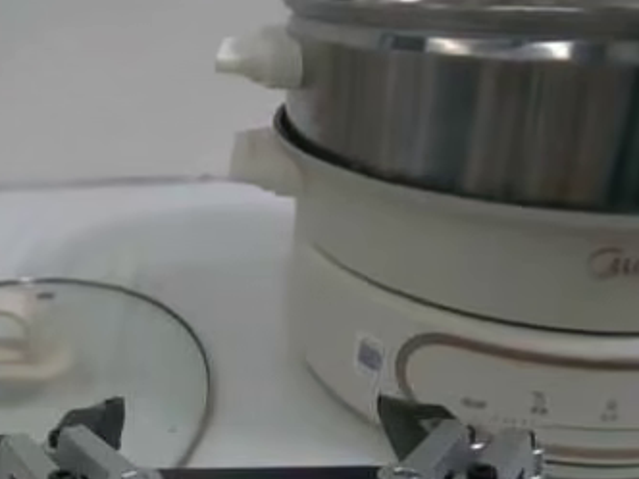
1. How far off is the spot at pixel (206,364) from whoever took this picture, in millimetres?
399 millimetres
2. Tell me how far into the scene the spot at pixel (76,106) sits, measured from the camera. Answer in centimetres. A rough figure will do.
66 centimetres
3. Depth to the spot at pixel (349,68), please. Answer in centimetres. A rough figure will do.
29 centimetres
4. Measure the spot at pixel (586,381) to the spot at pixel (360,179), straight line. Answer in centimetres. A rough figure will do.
13 centimetres
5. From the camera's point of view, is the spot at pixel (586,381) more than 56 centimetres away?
no
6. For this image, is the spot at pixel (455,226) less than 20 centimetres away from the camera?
no
